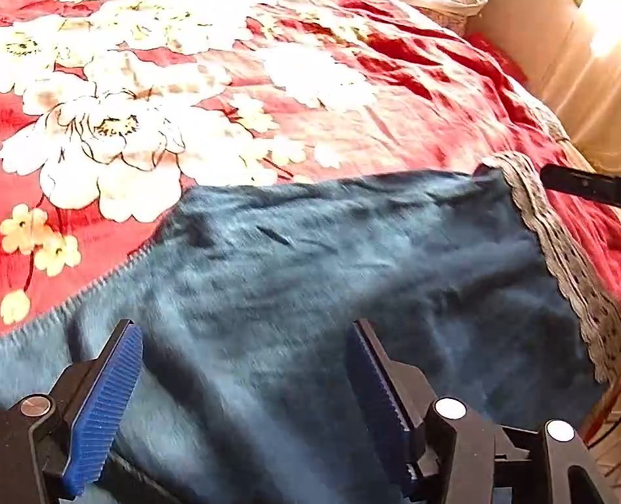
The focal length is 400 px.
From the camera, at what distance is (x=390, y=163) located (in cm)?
29.5

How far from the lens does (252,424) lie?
0.153 meters

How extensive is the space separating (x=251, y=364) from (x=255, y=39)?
0.308m

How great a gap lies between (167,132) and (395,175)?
150mm

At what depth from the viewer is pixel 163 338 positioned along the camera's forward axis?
156mm

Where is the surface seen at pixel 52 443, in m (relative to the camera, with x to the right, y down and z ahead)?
(-0.050, 0.040, 0.063)

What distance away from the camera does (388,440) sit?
0.274ft

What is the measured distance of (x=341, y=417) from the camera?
16.7 centimetres

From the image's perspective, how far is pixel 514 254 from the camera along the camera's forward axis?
25.6cm

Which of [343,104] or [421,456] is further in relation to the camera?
[343,104]

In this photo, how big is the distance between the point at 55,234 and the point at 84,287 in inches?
1.33

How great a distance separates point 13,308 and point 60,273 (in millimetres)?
30

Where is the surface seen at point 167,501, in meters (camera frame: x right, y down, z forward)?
(-0.048, 0.094, 0.123)

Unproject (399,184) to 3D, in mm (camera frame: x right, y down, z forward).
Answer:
(59, -43, 257)

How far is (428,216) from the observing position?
25.1 cm

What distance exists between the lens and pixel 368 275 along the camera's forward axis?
203 mm

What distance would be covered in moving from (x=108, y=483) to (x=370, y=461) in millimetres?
108

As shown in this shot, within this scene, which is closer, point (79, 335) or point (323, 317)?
point (79, 335)

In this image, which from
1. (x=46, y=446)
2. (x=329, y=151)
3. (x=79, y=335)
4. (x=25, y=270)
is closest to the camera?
(x=46, y=446)

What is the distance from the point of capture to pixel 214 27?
0.335 meters

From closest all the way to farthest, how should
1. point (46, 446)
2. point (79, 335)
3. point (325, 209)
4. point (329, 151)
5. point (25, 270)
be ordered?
point (46, 446) → point (79, 335) → point (25, 270) → point (325, 209) → point (329, 151)

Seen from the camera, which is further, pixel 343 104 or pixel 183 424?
pixel 343 104

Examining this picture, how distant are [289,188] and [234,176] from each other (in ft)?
0.116
